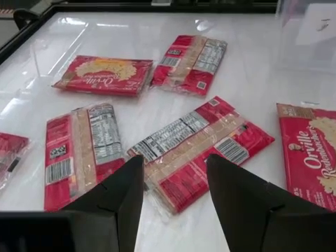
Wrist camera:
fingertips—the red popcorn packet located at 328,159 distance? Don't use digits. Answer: twenty-four centimetres
